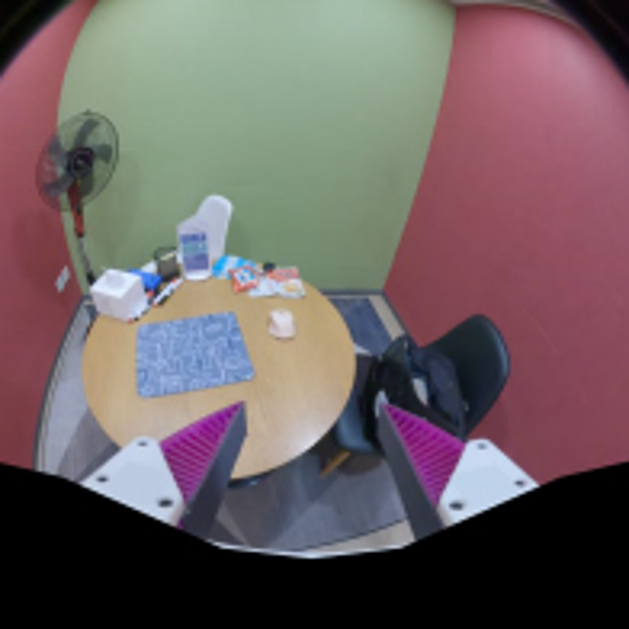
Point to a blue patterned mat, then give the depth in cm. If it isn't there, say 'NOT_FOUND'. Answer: (194,354), 67.5 centimeters
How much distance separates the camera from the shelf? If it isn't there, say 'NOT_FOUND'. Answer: NOT_FOUND
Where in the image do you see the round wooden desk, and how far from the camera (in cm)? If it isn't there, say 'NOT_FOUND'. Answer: (312,380), 69.0 centimeters
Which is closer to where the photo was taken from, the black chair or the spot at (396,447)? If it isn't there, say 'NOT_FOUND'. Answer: the spot at (396,447)
